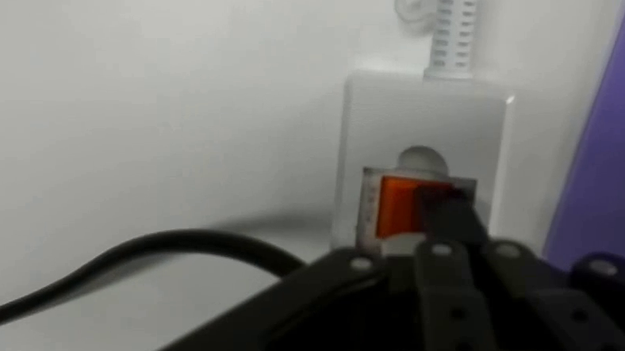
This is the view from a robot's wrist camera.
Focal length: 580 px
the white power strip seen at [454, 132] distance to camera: 17 centimetres.
